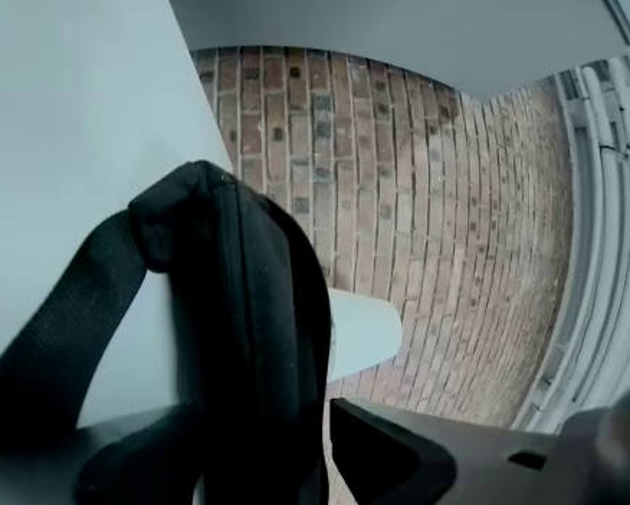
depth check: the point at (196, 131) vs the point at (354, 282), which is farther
The point at (354, 282)

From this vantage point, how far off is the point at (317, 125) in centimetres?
55.9cm

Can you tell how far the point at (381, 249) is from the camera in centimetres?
62.9cm

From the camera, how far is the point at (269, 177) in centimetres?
54.0cm

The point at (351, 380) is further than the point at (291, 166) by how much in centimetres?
9.9cm

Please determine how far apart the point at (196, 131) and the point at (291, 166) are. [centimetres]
37.1cm

